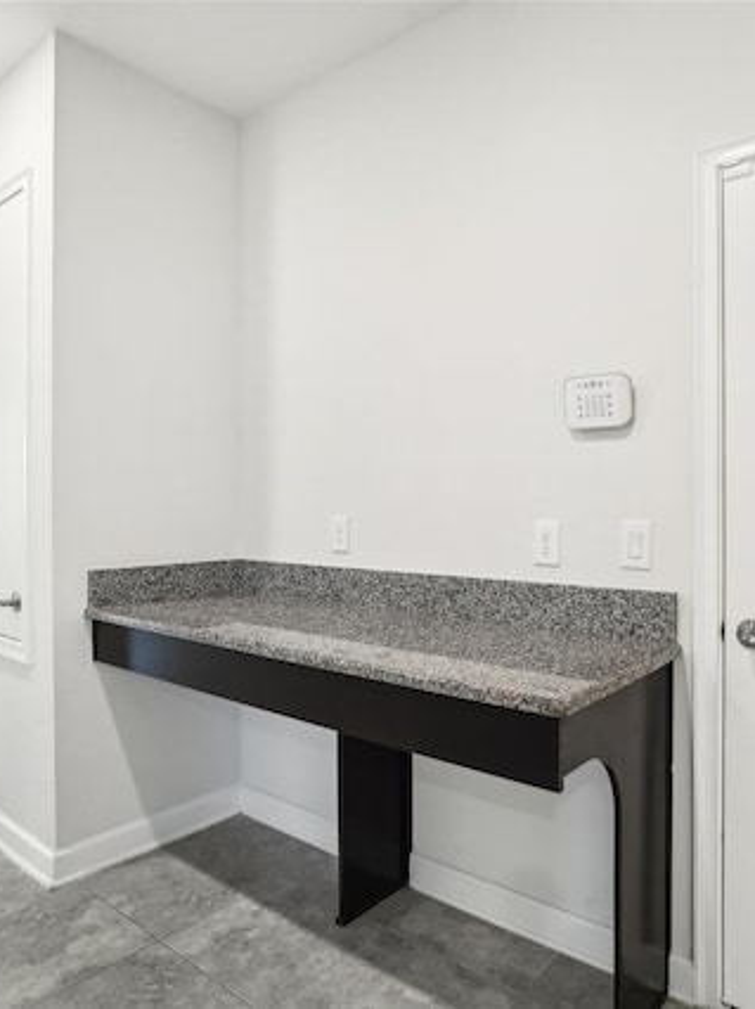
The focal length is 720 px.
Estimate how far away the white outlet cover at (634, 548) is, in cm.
181.5
